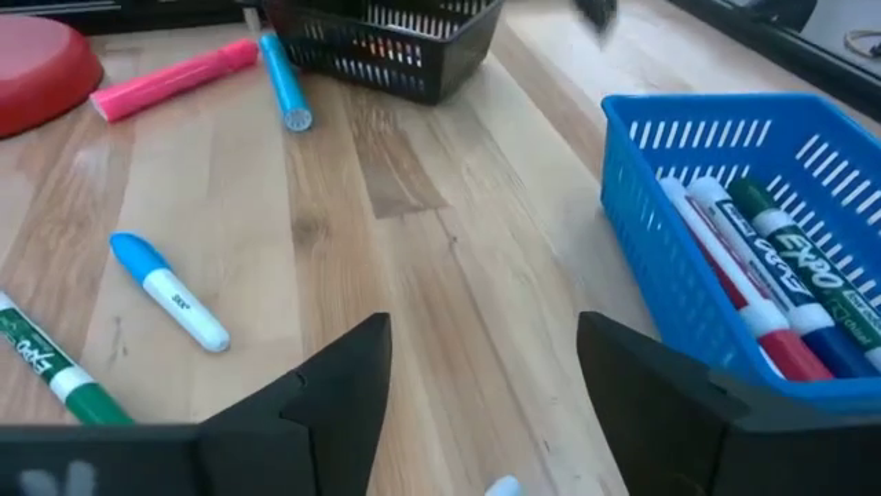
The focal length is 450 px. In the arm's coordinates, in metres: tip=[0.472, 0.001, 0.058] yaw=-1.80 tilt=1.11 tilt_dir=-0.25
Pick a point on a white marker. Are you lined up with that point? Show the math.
White marker: pixel (139, 256)
Where the gripper would land if it went straight down: (462, 438)
Gap right in the image ≈ -0.144 m
Gap up in the image ≈ 0.073 m
Image right, in the arm's axes = (cos(yaw), sin(yaw)) = (cos(-1.80), sin(-1.80)) = (-0.227, -0.974)
Image up, in the arm's axes = (-sin(yaw), cos(yaw)) = (0.974, -0.227)
Move = gap right × image right + gap up × image up = -0.144 × (-0.227, -0.974) + 0.073 × (0.974, -0.227) = (0.104, 0.124) m
New position = tip + move = (0.472, 0.001) + (0.104, 0.124) = (0.576, 0.125) m
Length of the move = √(0.104² + 0.124²) = 0.162 m
Lined up (within 0.02 m)? 0.162 ≥ 0.02, so no
